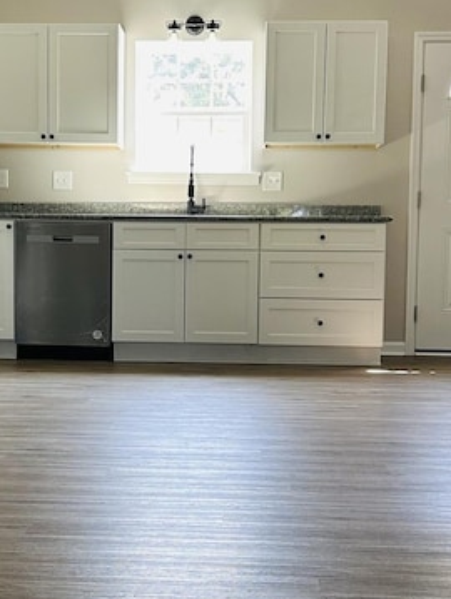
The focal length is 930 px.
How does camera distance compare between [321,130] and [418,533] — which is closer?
[418,533]

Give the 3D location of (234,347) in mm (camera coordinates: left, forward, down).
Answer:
(-52, 5643, 295)

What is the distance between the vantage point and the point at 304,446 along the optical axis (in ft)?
10.5

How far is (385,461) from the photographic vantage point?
298 cm

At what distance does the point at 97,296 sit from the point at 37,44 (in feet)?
5.39

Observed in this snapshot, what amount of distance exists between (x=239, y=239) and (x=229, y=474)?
2930 mm

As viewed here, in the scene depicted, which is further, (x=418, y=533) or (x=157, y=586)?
(x=418, y=533)

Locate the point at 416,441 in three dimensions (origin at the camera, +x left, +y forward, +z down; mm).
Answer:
(-671, 3319, 502)

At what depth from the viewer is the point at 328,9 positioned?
19.9 feet

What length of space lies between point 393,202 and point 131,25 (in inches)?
80.8

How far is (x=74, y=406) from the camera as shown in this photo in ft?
12.9

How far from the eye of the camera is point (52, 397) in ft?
13.7

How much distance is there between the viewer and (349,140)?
586 cm

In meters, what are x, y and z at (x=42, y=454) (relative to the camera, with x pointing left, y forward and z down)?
(0.59, 2.96, 0.50)

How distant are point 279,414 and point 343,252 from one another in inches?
76.4

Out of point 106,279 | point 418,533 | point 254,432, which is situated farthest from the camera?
point 106,279

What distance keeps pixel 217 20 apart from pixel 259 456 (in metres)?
3.82

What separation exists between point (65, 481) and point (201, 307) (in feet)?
9.82

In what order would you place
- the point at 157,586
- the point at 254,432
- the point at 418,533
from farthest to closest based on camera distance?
1. the point at 254,432
2. the point at 418,533
3. the point at 157,586

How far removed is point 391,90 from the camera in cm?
610

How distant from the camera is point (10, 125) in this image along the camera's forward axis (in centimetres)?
581

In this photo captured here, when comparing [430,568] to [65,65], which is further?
[65,65]

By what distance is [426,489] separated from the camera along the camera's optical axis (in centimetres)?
263
